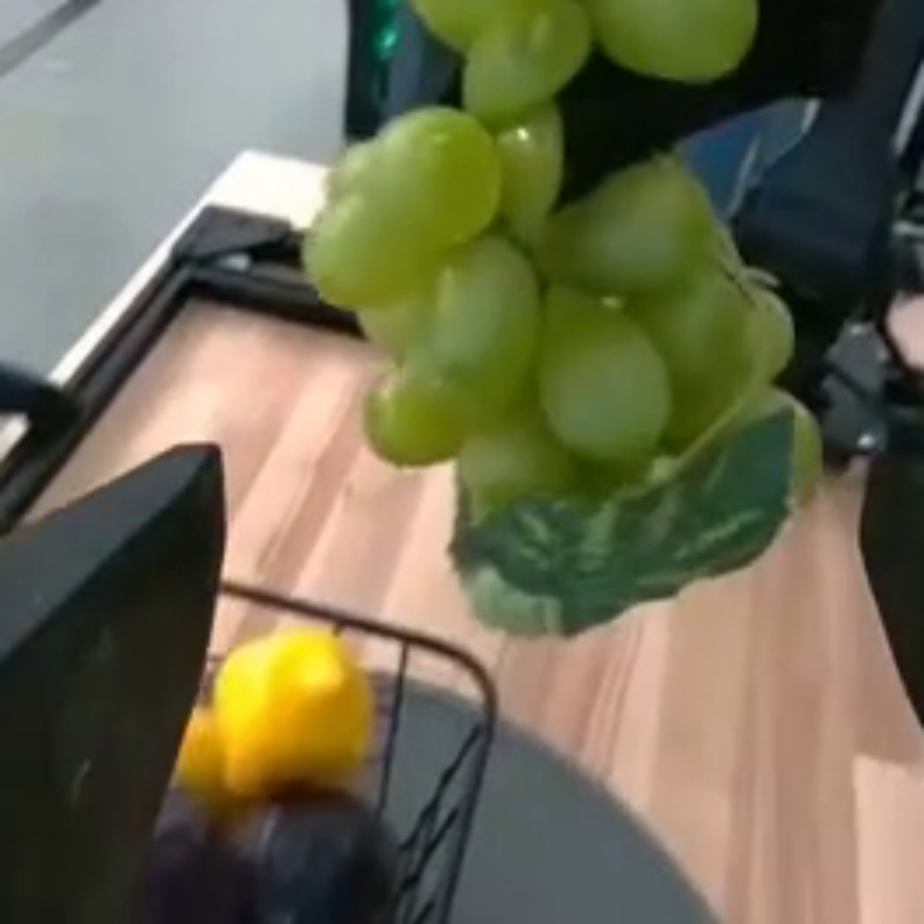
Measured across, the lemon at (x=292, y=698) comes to 4.8 cm.
